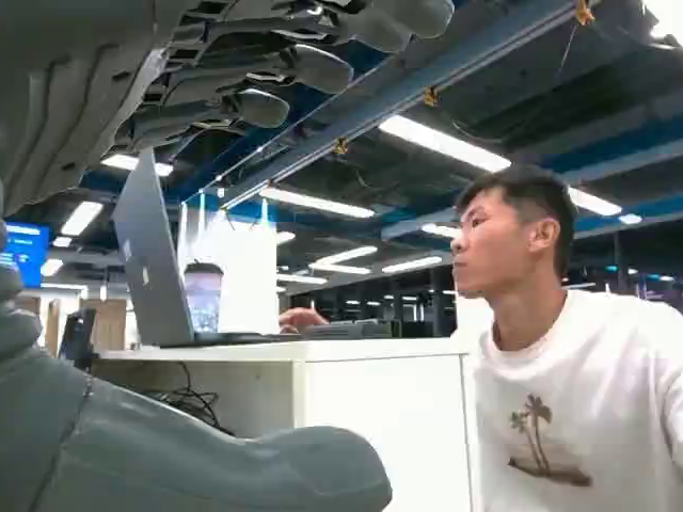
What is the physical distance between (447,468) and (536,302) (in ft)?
1.314

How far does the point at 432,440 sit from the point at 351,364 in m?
0.109

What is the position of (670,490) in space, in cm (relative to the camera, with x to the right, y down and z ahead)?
(42.3, 30.2, 59.3)

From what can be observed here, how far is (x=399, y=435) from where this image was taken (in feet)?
1.262

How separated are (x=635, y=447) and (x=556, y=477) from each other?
129mm

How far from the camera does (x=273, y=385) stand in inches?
30.22

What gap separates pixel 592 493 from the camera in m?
0.659

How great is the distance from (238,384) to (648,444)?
25.43 inches

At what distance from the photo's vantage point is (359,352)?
37.6cm

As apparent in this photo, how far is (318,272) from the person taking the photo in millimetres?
4339

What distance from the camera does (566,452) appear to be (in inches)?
26.67

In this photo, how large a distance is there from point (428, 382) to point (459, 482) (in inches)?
3.72

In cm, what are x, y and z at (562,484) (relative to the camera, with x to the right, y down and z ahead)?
(33.0, 34.2, 68.8)

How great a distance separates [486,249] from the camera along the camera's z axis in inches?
28.31

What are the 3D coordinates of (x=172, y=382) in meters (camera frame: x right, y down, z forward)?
(-0.392, 0.293, 1.069)

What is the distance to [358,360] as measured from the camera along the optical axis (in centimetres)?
37.4

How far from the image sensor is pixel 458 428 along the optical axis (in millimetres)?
425
